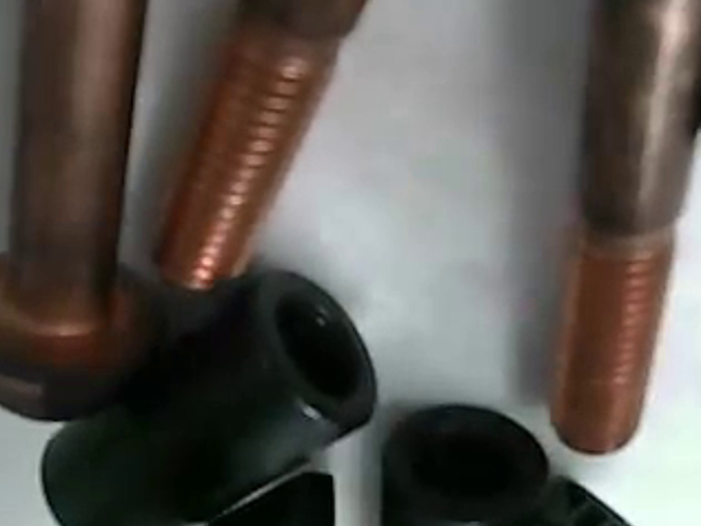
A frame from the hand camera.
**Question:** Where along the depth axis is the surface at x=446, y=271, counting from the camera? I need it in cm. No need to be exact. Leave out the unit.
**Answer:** 10

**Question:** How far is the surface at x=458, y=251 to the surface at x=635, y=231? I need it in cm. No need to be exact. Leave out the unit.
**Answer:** 2

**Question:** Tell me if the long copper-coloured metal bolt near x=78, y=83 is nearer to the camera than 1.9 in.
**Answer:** no

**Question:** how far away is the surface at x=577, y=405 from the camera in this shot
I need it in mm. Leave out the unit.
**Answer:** 98

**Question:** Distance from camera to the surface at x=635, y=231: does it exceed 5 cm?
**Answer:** yes

